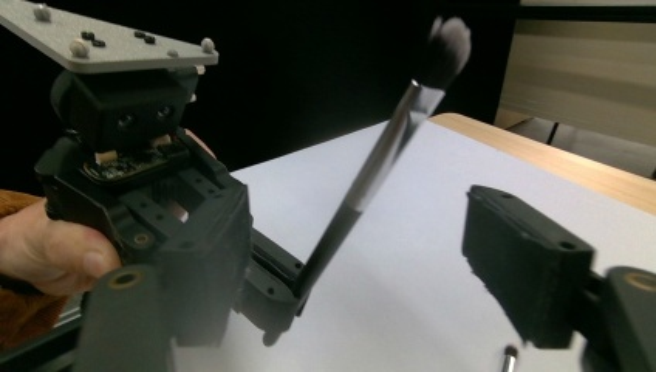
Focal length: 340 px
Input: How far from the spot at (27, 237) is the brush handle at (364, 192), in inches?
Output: Best guess: 6.8 in.
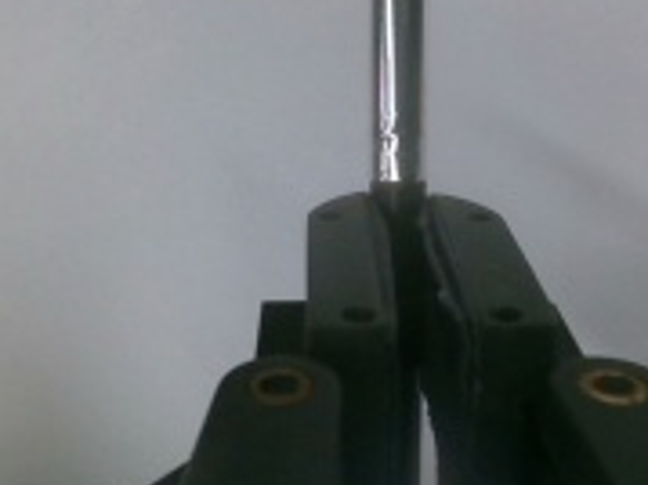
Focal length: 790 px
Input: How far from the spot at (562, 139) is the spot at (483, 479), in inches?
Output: Best guess: 5.5 in.
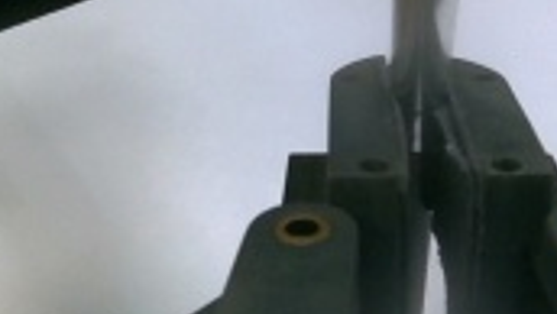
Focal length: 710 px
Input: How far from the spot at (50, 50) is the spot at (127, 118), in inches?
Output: Best guess: 4.7 in.
